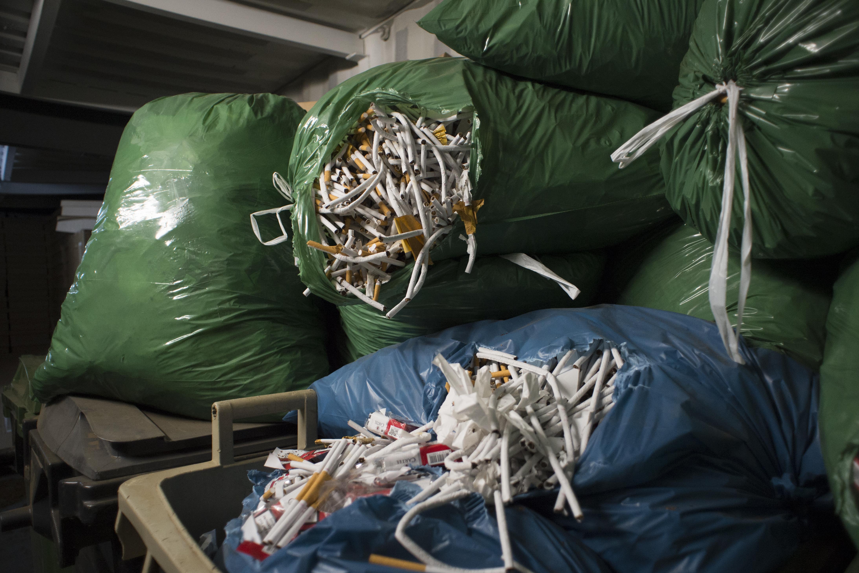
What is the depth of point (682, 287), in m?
0.78
